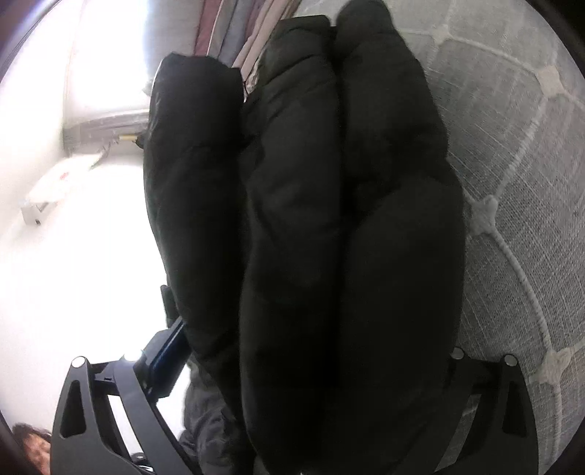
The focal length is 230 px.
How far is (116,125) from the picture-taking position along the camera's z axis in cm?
159.7
